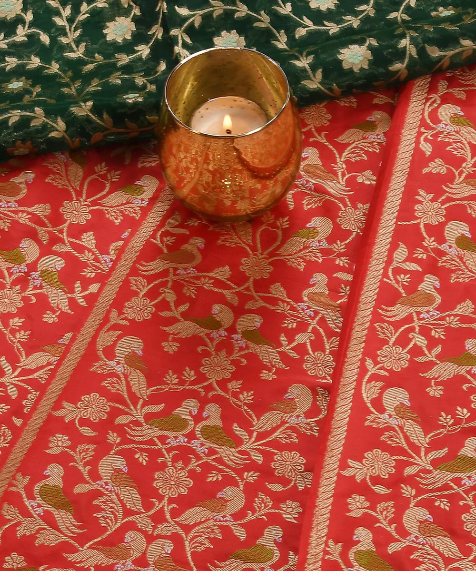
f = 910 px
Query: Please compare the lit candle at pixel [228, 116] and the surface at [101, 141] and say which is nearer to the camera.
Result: the lit candle at pixel [228, 116]
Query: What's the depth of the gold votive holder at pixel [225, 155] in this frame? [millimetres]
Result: 430 mm
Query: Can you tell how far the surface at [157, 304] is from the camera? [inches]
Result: 18.6 in
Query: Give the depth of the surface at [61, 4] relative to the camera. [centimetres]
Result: 55.8 cm
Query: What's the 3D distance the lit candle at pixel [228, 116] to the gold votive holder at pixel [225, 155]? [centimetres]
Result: 3.8 cm
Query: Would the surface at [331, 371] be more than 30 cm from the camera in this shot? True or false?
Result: true
